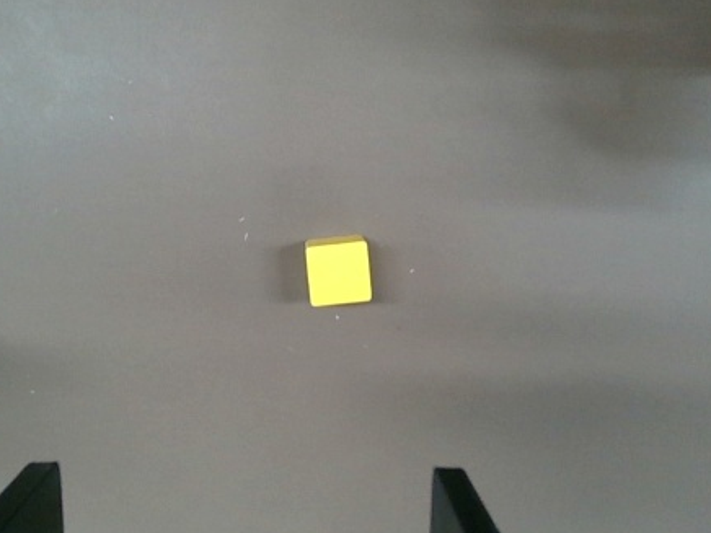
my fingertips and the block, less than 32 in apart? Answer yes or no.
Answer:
Yes.
